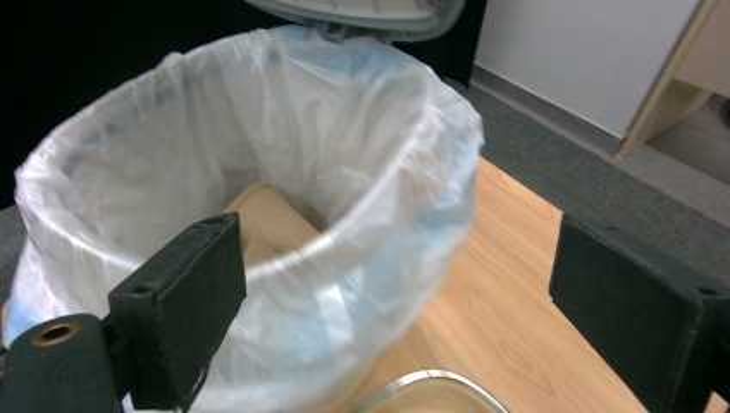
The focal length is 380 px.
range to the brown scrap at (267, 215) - 32.5 cm.
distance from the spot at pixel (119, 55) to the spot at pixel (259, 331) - 122.7 cm.
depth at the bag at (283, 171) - 34.0 cm.
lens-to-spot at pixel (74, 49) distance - 102.1 cm.
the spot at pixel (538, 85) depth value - 153.4 cm.
